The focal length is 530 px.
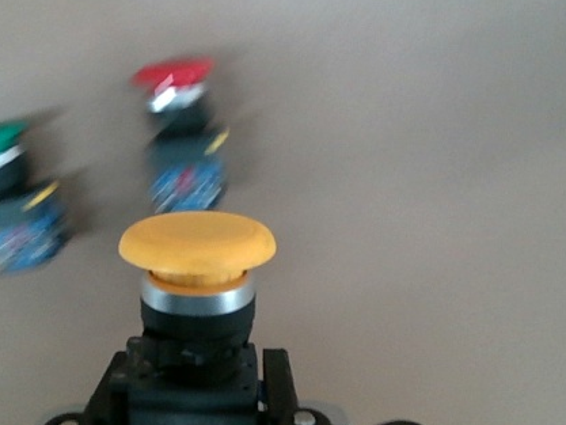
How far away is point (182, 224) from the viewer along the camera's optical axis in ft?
0.470

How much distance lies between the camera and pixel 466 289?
1.124ft

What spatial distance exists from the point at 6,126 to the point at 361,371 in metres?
0.270

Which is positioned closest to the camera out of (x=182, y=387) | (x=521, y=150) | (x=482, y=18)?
(x=182, y=387)

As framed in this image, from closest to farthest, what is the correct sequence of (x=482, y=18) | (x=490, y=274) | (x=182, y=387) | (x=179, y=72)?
(x=182, y=387)
(x=179, y=72)
(x=482, y=18)
(x=490, y=274)

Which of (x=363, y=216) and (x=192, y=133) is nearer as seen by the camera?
(x=192, y=133)

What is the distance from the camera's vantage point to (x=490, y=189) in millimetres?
319

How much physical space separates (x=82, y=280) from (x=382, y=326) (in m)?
0.195

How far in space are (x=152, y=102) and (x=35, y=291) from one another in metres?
0.155

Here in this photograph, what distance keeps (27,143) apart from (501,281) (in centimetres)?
30.0

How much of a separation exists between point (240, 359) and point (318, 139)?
7.19 inches

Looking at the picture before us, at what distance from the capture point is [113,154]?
299 millimetres

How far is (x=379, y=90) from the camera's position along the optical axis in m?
0.294

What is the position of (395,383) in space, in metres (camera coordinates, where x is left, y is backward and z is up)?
(-0.075, -0.366, -0.114)

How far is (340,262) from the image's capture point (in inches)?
13.04

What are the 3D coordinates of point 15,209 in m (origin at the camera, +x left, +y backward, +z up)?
(0.149, -0.280, 0.001)

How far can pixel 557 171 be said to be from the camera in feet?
1.041

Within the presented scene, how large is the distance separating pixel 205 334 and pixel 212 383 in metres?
0.013

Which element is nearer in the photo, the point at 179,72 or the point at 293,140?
the point at 179,72

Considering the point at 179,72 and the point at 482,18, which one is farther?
the point at 482,18

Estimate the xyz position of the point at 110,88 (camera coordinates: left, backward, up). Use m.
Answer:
(0.097, -0.286, 0.070)

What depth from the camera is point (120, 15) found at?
0.272 metres

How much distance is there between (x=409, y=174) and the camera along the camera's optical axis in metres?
0.313
